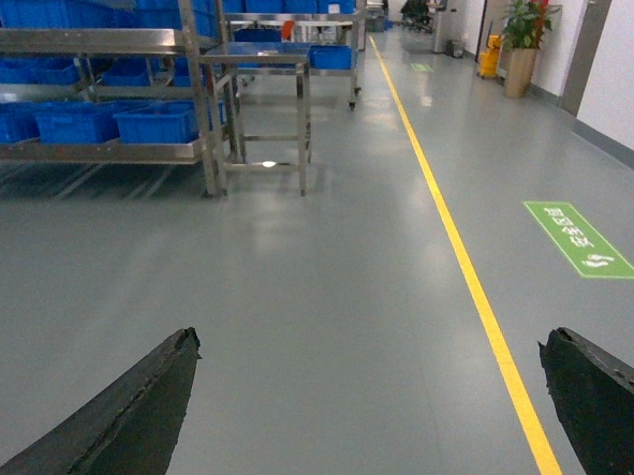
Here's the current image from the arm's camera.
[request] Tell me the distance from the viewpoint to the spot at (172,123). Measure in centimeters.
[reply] Around 224.8 cm.
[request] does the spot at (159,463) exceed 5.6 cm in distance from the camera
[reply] yes
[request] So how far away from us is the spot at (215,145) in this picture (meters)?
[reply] I'd say 2.459 m.
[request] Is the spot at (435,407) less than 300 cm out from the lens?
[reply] yes
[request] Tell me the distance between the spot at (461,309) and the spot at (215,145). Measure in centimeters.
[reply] Estimated: 160.5 cm.
